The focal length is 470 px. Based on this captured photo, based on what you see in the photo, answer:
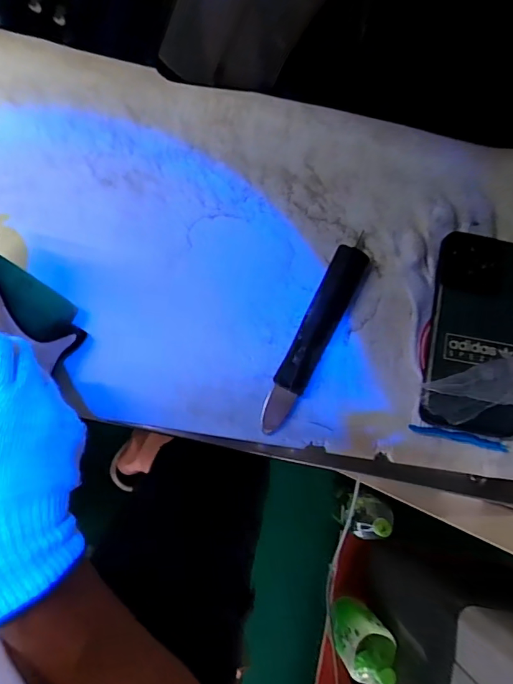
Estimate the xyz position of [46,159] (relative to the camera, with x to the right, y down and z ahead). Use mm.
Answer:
(-173, -150, 385)

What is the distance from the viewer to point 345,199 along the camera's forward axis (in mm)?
411

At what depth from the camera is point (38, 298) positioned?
0.33 metres

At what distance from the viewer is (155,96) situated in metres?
0.40

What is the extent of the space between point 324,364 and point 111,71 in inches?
12.19

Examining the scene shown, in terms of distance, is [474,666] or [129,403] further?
[474,666]

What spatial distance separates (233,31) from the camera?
0.36 meters

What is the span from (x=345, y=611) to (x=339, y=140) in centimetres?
88.0

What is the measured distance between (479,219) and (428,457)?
0.701ft

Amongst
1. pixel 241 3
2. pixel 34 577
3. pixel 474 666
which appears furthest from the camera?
pixel 474 666

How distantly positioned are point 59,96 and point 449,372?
0.40 metres

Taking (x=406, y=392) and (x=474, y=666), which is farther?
(x=474, y=666)

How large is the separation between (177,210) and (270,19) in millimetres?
157

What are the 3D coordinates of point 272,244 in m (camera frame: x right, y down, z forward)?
(0.014, -0.083, 0.401)

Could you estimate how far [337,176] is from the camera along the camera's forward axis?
0.41 metres

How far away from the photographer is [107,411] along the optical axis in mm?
371

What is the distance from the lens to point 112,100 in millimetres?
396

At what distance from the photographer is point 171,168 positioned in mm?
396

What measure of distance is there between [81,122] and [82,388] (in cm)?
22.1

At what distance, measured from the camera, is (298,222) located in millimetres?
405

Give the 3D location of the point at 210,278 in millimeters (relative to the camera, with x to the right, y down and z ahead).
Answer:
(-39, -54, 398)

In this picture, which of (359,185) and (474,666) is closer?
(359,185)

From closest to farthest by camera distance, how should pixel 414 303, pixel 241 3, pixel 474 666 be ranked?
pixel 241 3
pixel 414 303
pixel 474 666
